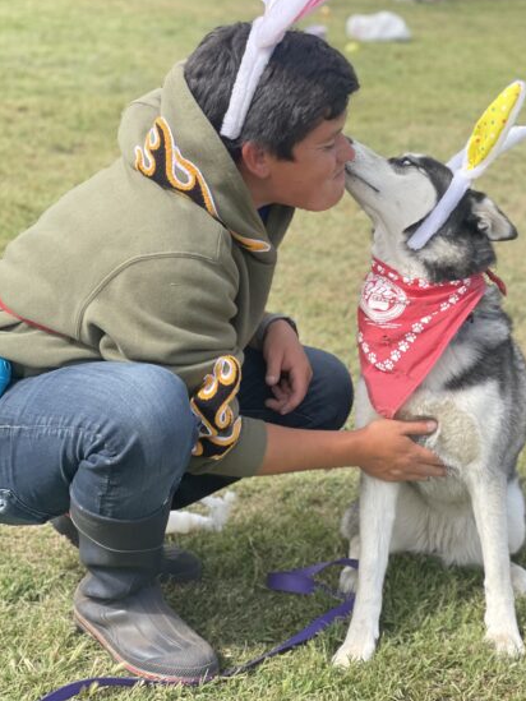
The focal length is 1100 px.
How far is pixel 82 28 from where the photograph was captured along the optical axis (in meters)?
9.71

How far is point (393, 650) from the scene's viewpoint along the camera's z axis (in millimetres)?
2561

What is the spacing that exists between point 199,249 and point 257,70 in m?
0.37

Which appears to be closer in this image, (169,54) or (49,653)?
(49,653)

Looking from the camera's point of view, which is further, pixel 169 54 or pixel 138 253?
pixel 169 54

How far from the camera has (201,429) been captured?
2.37 metres

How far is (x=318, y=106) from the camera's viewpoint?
2.25 meters

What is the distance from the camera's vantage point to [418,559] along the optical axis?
3.00 metres

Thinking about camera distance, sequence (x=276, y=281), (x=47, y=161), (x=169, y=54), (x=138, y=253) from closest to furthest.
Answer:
(x=138, y=253) → (x=276, y=281) → (x=47, y=161) → (x=169, y=54)

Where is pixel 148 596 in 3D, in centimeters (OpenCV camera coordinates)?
(-26, 57, 255)

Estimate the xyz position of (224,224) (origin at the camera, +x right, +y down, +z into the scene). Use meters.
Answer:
(-0.08, -0.26, 2.29)

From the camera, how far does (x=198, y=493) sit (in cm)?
282

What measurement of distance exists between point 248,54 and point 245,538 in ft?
4.70

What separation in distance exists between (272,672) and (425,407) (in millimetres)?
698

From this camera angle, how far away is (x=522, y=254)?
217 inches

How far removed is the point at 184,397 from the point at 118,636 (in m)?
0.62

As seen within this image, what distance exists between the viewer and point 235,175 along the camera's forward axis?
2240 millimetres

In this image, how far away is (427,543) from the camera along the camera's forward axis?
2.96 m

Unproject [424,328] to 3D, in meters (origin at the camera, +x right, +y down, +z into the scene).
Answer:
(0.38, -0.05, 2.57)

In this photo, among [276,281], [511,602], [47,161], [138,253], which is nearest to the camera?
[138,253]

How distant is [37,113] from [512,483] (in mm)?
5184

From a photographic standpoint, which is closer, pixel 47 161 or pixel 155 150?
pixel 155 150

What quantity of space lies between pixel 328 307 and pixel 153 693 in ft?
8.54
